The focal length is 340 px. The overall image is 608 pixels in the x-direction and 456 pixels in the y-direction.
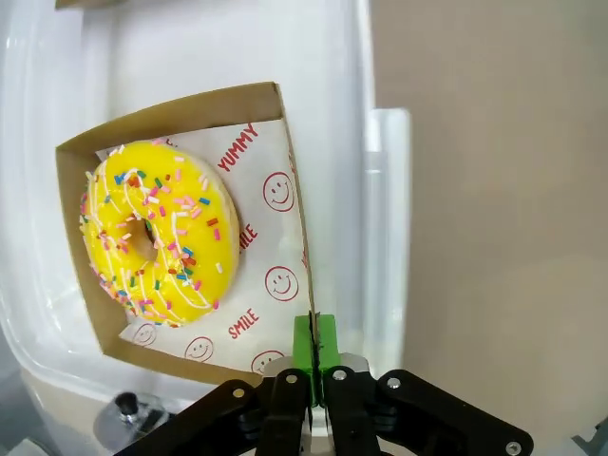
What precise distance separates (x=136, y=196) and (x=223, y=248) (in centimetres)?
4.9

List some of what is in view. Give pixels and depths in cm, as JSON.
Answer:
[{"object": "yellow sprinkled donut", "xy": [157, 234], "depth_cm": 15.5}, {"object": "cardboard tray", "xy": [172, 106], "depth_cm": 14.7}]

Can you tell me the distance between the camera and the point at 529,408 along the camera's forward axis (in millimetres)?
198

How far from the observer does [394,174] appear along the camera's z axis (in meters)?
0.15

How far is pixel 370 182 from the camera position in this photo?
154mm

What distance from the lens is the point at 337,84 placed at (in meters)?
0.16

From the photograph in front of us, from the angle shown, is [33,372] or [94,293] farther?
[33,372]

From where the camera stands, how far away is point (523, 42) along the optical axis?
150 mm

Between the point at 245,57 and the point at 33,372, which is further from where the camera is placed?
the point at 33,372

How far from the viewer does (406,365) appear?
7.77 inches

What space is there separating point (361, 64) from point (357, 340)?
142 mm

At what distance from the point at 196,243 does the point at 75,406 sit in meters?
0.25

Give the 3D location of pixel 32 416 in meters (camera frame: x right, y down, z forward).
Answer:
(-0.306, 0.208, 0.259)

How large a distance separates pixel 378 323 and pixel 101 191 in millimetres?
155

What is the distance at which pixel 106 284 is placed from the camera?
6.57 inches

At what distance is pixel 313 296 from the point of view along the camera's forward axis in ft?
0.61

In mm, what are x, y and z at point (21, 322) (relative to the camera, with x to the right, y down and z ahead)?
(-242, 77, 216)

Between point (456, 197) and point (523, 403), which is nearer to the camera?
point (456, 197)
